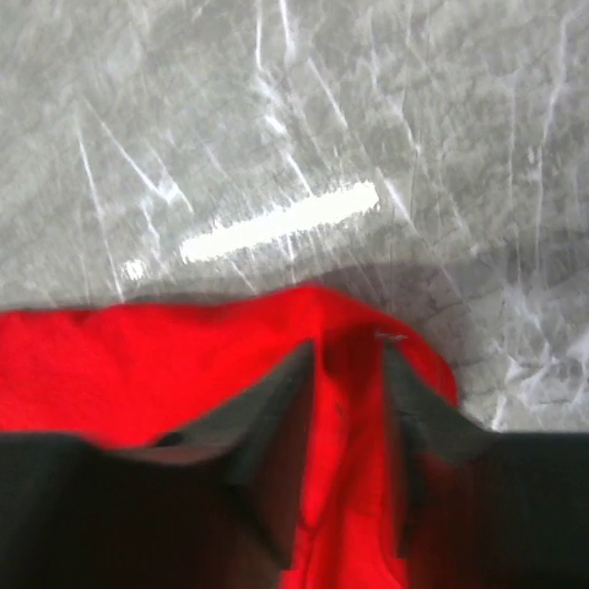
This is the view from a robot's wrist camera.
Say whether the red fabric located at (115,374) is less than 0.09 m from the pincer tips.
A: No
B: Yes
A
